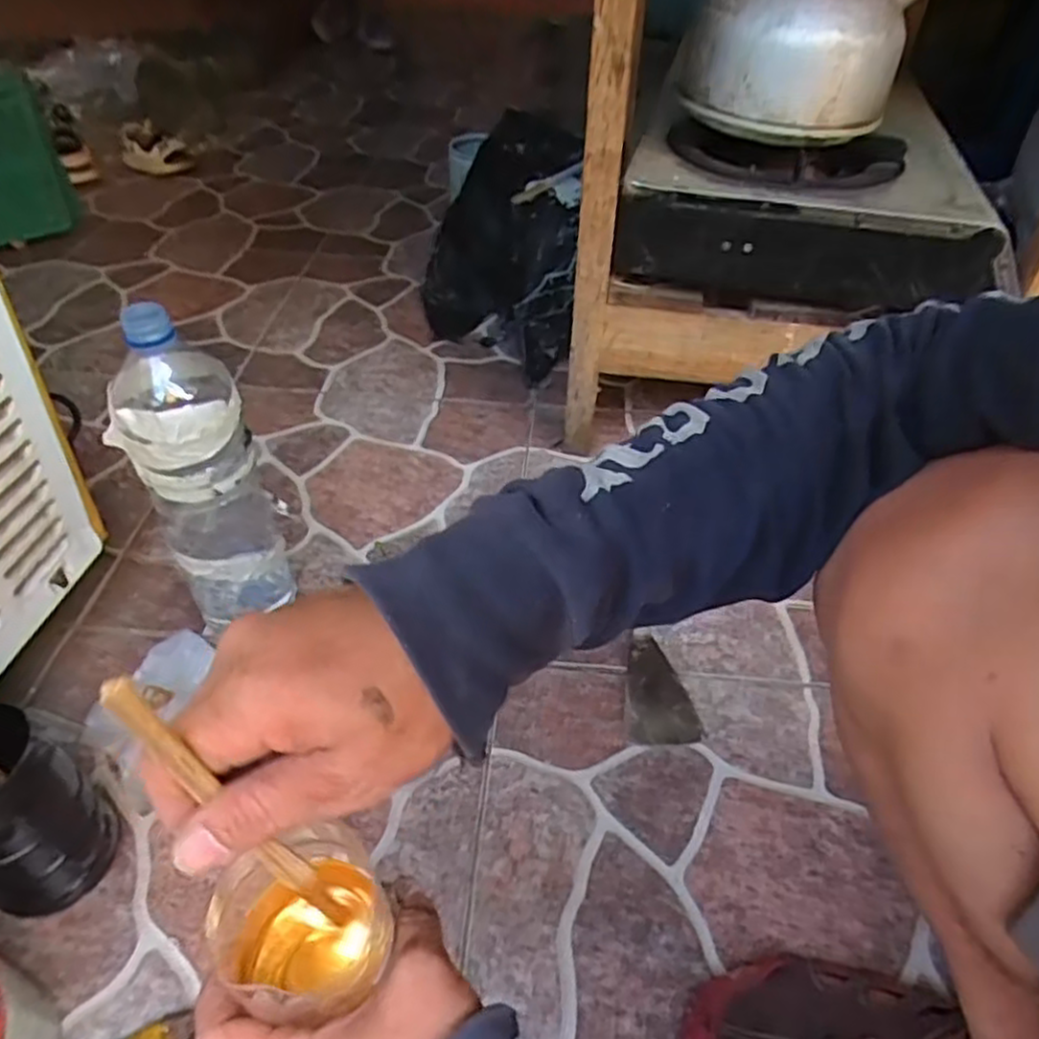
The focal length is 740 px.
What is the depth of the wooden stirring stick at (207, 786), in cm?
26.0
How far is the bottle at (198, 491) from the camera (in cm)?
58.9
